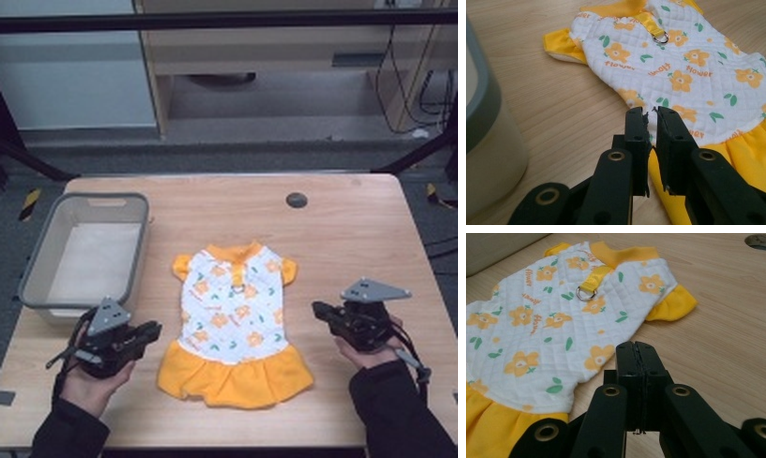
Q: Say whether pixel (487, 202) is located less than 0.18 m from the camera that shot this.
A: Yes
Q: Between pixel (765, 184) and pixel (487, 202), how far is it?
A: That's roughly 0.206 m.
Q: Identify whichever of pixel (550, 206) and pixel (694, 122) lies farther from the camera.
A: Pixel (694, 122).
Q: Find the depth of pixel (750, 180).
A: I'd estimate 0.154 m.
Q: 0.1 m — is pixel (638, 157) closer than that to the camera?
A: Yes
Q: What's the camera's distance to pixel (765, 184)?
A: 0.152 m.
